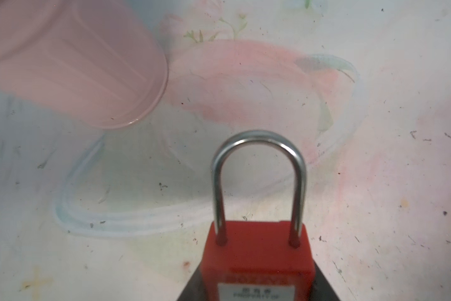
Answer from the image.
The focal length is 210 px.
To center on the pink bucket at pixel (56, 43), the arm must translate left.
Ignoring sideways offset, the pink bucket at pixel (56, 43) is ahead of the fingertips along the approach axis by 4.6 cm.
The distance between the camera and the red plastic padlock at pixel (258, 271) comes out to 7.1 cm.
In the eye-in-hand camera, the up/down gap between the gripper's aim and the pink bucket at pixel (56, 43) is 8.3 cm up.
